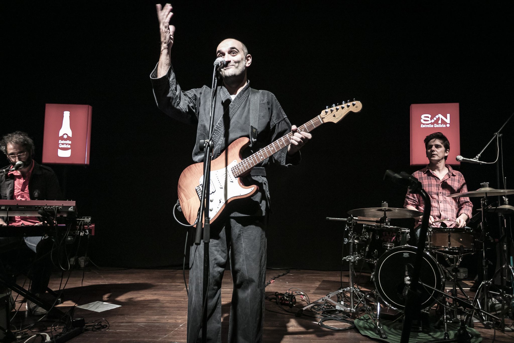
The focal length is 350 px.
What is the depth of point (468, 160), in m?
3.180
